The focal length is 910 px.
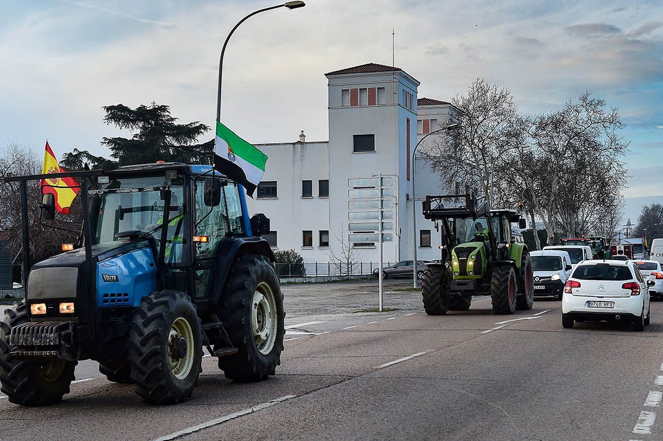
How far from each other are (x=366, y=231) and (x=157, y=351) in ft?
65.1

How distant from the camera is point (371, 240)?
2829cm

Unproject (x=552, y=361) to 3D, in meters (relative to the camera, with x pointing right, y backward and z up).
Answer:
(3.36, -13.90, -2.15)

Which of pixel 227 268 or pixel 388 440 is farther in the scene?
pixel 227 268

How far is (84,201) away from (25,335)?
1473 millimetres

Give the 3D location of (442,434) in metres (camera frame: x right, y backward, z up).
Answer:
(0.97, -7.96, -1.87)

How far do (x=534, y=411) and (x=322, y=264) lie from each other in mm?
64346

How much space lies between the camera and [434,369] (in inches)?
499

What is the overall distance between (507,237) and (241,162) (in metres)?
16.8

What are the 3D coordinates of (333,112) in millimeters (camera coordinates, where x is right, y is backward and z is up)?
(183, -71190, 8451)

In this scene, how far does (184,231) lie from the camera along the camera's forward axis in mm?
10194

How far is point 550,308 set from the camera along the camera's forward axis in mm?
28755

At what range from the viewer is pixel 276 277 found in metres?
12.0

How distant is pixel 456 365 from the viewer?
1330 centimetres

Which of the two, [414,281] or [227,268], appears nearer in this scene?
[227,268]

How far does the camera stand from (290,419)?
28.4ft

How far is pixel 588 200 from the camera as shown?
70.4m

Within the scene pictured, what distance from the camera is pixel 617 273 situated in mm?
20191

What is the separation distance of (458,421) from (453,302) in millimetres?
19186

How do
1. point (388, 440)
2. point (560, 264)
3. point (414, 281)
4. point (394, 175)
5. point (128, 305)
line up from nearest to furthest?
point (388, 440)
point (128, 305)
point (394, 175)
point (560, 264)
point (414, 281)

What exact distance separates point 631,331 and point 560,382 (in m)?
9.16

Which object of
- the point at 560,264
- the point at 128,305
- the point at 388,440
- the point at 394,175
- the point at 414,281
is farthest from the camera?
the point at 414,281

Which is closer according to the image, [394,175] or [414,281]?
[394,175]
